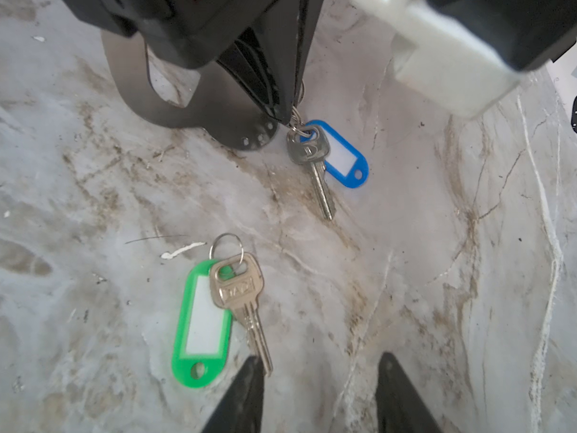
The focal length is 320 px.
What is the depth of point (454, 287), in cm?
21.0
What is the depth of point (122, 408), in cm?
12.2
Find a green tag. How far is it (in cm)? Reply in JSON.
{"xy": [203, 330], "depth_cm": 13.9}
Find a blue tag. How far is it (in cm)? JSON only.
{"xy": [345, 162], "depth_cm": 19.8}
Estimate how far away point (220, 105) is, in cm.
17.3
